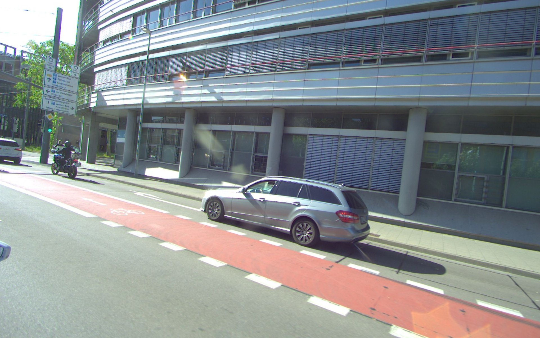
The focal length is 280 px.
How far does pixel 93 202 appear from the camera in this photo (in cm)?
824

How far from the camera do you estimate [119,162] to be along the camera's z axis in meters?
23.5

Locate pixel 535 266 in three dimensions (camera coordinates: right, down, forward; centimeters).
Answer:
(651, 213, 683)

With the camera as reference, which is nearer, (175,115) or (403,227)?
(403,227)

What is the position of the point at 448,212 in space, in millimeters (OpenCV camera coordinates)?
(6466, 1259, 10116)

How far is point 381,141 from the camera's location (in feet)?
37.9

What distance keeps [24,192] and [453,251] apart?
12543 millimetres

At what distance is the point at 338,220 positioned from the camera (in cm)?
608

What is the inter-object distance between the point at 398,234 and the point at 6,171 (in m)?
17.3

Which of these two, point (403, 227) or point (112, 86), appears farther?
point (112, 86)

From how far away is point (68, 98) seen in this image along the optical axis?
2197 cm

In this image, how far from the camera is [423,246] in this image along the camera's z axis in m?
7.64

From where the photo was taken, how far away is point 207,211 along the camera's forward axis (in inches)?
319

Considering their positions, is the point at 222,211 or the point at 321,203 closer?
the point at 321,203

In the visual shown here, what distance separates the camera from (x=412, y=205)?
10.4 metres

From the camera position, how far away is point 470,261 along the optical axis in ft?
22.7

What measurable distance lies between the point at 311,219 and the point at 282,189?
111 centimetres

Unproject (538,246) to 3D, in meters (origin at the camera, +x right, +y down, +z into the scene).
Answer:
(8.32, 2.08, 8.65)

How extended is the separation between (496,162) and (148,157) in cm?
1914

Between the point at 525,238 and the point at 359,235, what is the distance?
6877 mm

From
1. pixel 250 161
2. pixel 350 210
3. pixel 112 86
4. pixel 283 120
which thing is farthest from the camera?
pixel 112 86

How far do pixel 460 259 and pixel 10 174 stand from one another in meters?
17.5

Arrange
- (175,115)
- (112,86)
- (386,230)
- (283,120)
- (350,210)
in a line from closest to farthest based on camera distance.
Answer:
(350,210) < (386,230) < (283,120) < (175,115) < (112,86)
